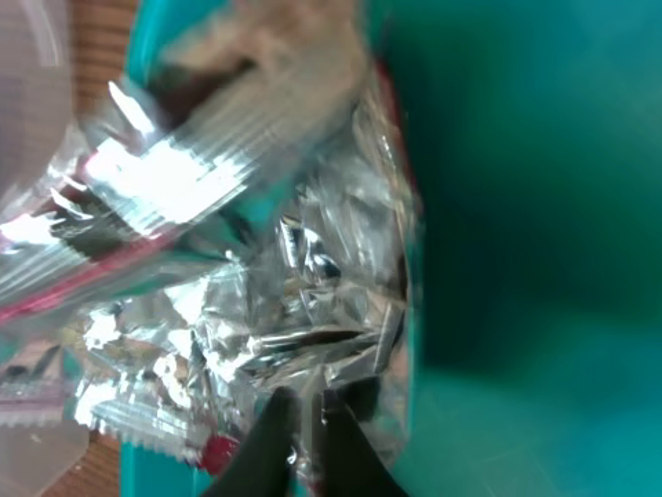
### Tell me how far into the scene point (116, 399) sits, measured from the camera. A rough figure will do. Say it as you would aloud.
eleven centimetres

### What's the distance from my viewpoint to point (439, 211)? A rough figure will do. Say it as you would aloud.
ten centimetres

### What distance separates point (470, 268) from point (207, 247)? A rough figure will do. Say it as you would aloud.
six centimetres

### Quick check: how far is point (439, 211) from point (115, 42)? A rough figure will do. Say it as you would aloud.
nine centimetres

